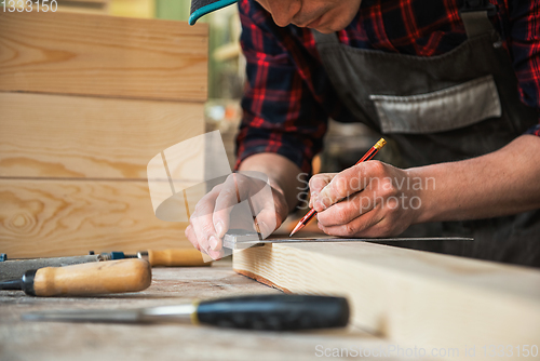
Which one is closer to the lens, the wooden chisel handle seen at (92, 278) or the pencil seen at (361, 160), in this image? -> The wooden chisel handle, by the look of it.
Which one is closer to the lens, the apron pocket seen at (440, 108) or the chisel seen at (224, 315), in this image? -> The chisel, by the look of it.
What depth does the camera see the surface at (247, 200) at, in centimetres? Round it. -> I'd say 84 cm.
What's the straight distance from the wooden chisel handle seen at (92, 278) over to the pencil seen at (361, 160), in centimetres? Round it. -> Roughly 35 cm.
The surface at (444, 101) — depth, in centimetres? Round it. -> It's roughly 93 cm from the lens.
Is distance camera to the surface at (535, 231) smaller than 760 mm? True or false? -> False
